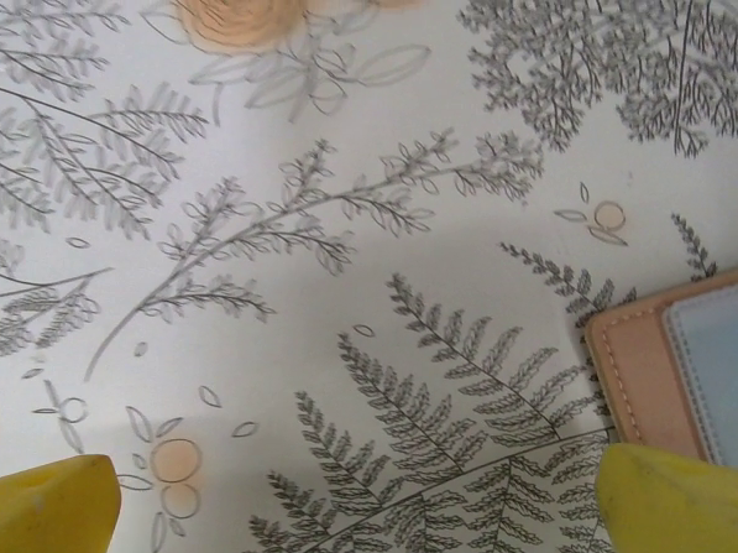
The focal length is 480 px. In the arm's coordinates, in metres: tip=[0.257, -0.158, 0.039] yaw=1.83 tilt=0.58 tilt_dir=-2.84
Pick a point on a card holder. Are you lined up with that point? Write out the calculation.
Card holder: pixel (645, 371)
Spot straight below the gripper: (358, 449)
Gap right in the image ≈ 0.068 m
Gap up in the image ≈ 0.018 m
Image right, in the arm's axes = (cos(yaw), sin(yaw)) = (cos(1.83), sin(1.83)) = (-0.256, 0.967)
Image up, in the arm's axes = (-sin(yaw), cos(yaw)) = (-0.967, -0.256)
Move = gap right × image right + gap up × image up = 0.068 × (-0.256, 0.967) + 0.018 × (-0.967, -0.256) = (-0.035, 0.061) m
Target = tip + move = (0.257, -0.158) + (-0.035, 0.061) = (0.222, -0.097) m
Length of the move = √((-0.035)² + 0.061²) = 0.070 m
Lined up (within 0.02 m)? 0.070 ≥ 0.02, so no
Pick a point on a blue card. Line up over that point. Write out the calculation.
Blue card: pixel (701, 322)
Spot straight below the gripper: (358, 449)
Gap right in the image ≈ 0.082 m
Gap up in the image ≈ 0.029 m
Image right, in the arm's axes = (cos(yaw), sin(yaw)) = (cos(1.83), sin(1.83)) = (-0.256, 0.967)
Image up, in the arm's axes = (-sin(yaw), cos(yaw)) = (-0.967, -0.256)
Move = gap right × image right + gap up × image up = 0.082 × (-0.256, 0.967) + 0.029 × (-0.967, -0.256) = (-0.049, 0.072) m
Target = tip + move = (0.257, -0.158) + (-0.049, 0.072) = (0.208, -0.086) m
Length of the move = √((-0.049)² + 0.072²) = 0.087 m
Already lined up (within 0.02 m)? 0.087 ≥ 0.02, so no
